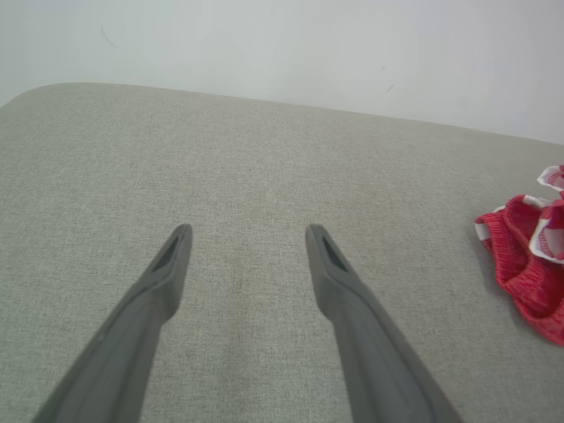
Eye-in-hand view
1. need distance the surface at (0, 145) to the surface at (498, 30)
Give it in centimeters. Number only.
81.0
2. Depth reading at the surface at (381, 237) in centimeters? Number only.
26.1
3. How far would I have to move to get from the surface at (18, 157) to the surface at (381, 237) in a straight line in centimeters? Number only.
35.6
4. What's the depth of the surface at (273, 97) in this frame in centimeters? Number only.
59.2
